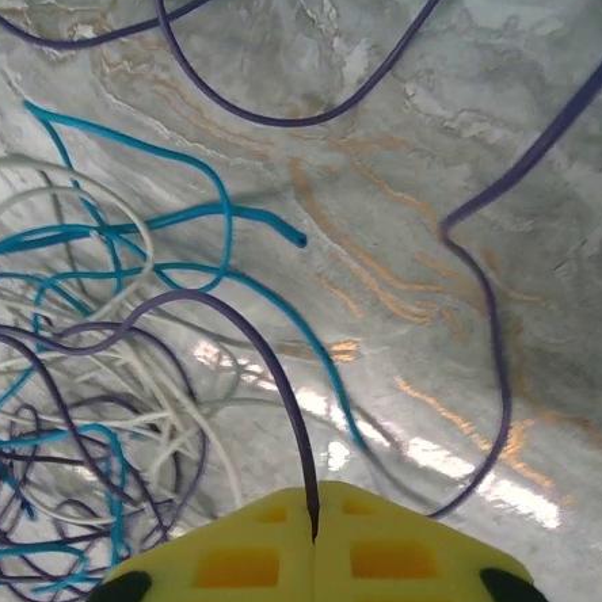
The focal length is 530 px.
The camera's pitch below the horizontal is 63 degrees.
